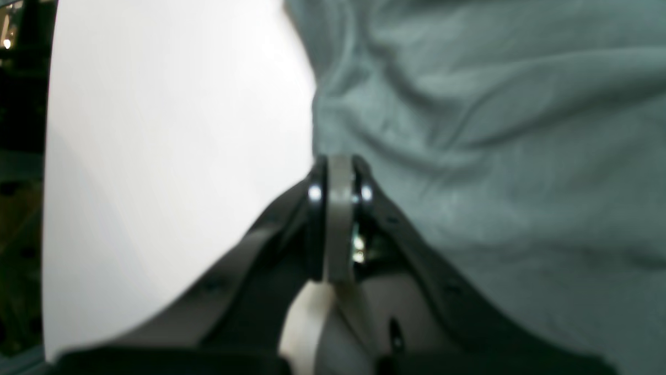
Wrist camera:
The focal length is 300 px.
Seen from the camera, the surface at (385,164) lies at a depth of 0.159 m.
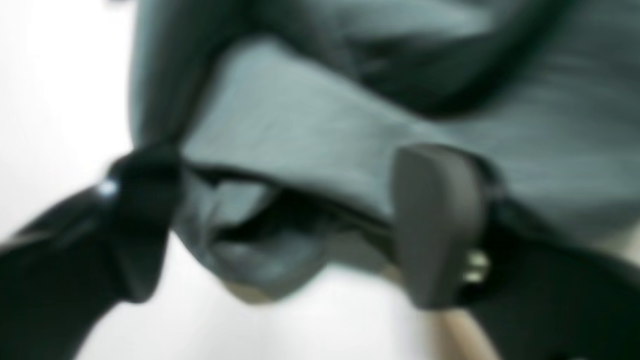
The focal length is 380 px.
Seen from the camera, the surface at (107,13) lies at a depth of 0.199 m.
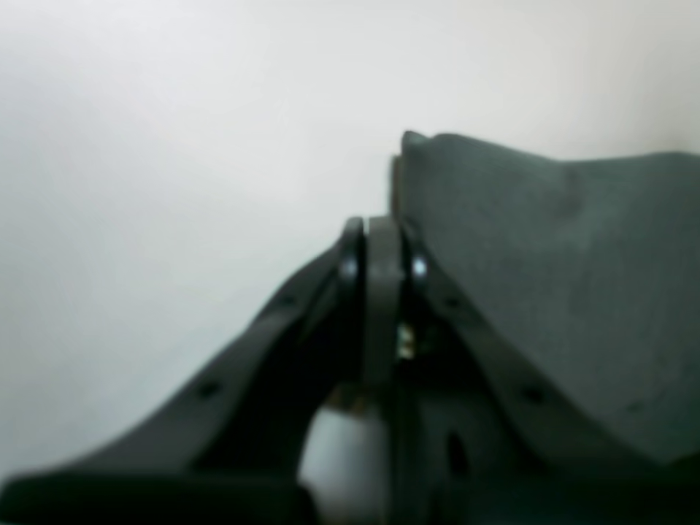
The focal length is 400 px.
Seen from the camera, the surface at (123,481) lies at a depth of 0.041 m.
